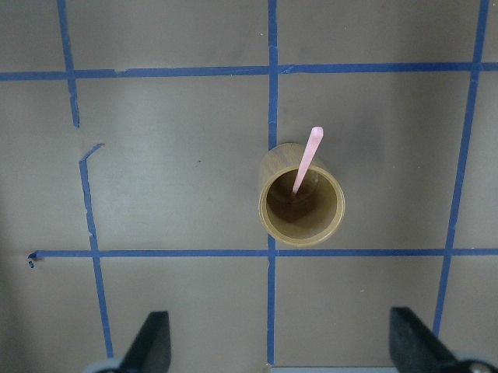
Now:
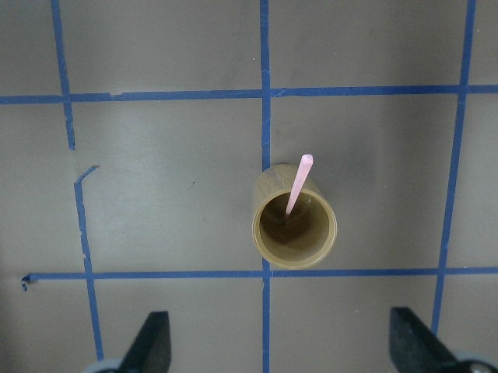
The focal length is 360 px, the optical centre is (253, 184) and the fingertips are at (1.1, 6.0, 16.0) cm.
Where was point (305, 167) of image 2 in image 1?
[315, 140]
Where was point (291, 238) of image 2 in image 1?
[297, 217]
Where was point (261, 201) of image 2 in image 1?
[267, 178]
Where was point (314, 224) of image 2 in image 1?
[321, 202]
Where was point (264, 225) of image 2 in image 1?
[270, 204]
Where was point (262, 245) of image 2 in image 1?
[269, 222]
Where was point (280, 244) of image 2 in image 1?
[286, 222]
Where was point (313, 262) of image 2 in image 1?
[320, 239]
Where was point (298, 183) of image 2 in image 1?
[306, 159]
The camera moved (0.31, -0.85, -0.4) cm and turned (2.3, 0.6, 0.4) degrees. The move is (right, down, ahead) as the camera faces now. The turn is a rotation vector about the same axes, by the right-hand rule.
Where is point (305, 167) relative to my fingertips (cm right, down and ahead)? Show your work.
In image 1: (315, 140)
Lens distortion: small
Without the rotation = (315, 140) rotated by (-2.3, -0.6, -0.4) degrees = (311, 154)
Shift in y = 154 - 167 = -13 px
Pixels from centre = 154 - 184 = -30 px
Depth = (focal length * move down - pixels from centre * move ahead) / shift = (360 * (-0.85) - (-30) * (-0.4)) / (-13) = (-306 - 12) / (-13) = -318 / (-13) = 24.5 cm
Right of the camera = (x - centre x) * depth / focal length = (305 - 253) * 24.5 / 360 = 3.5 cm
Down from the camera = (y - centre y) * depth / focal length = (167 - 184) * 24.5 / 360 = -1.2 cm
Offset = (right, down, depth) - fingertips = (3.5, -1.2, 24.5) - (1.1, 6.0, 16.0) = (2.4, -7.2, 8.5) cm
Between the fingers? no
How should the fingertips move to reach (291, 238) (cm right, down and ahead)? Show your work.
In image 1: (297, 217)
Lens distortion: small
Without the rotation = (297, 217) rotated by (-2.3, -0.6, -0.4) degrees = (294, 231)
Shift in y = 231 - 238 = -7 px, too small to triangulate
Depth by eye ~ 41.9 cm
Right of the camera = (x - centre x) * depth / focal length = (291 - 253) * 41.9 / 360 = 4.4 cm
Down from the camera = (y - centre y) * depth / focal length = (238 - 184) * 41.9 / 360 = 6.3 cm
Offset = (right, down, depth) - fingertips = (4.4, 6.3, 41.9) - (1.1, 6.0, 16.0) = (3.3, 0.3, 25.9) cm
Between the fingers? no
